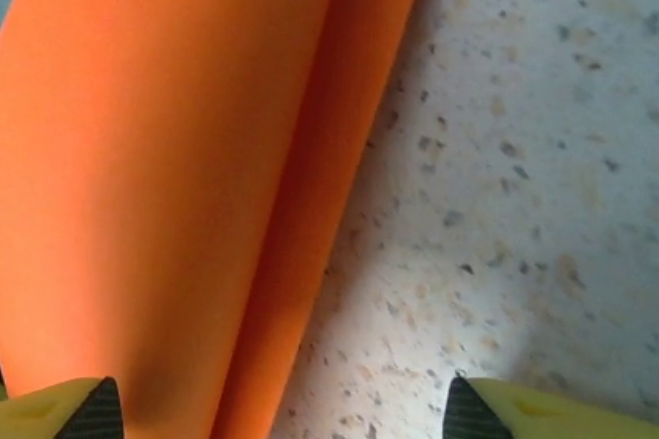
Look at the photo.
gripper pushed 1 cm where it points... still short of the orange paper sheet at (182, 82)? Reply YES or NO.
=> YES
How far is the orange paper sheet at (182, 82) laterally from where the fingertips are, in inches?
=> 0.6 in left.
